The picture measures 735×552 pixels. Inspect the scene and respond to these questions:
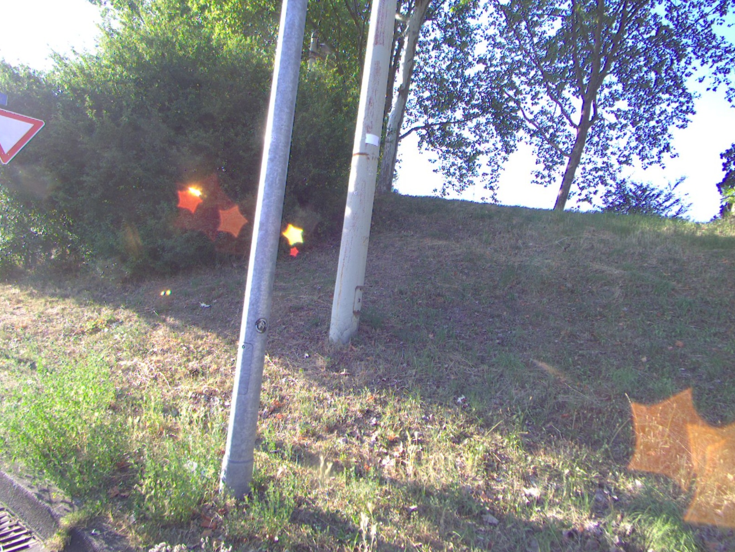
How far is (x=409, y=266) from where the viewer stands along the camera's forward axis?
8652mm

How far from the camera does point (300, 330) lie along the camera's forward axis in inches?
233

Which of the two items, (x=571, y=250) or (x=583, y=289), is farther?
(x=571, y=250)

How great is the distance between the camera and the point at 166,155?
354 inches

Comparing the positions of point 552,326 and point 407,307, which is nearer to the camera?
point 552,326

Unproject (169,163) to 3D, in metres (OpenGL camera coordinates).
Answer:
(-3.96, 2.17, -9.06)

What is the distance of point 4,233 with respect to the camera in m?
9.72

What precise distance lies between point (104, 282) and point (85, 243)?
33.0 inches

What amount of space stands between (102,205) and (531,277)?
8.22 m

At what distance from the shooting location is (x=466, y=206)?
500 inches

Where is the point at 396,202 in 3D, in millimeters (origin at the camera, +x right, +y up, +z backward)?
(833, 2050, -13240)

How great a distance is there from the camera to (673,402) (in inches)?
166

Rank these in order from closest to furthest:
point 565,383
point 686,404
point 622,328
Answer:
1. point 686,404
2. point 565,383
3. point 622,328

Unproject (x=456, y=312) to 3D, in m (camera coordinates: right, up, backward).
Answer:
(1.29, -0.51, -6.55)

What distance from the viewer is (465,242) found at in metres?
9.93

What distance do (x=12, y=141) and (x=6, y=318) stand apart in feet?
8.69

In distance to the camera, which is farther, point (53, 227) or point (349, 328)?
point (53, 227)

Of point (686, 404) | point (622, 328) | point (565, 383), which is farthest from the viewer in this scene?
point (622, 328)

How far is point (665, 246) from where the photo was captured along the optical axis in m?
8.85

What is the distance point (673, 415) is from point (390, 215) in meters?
9.08

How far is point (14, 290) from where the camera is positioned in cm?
890

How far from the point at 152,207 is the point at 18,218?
267 cm

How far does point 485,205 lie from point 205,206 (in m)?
7.51
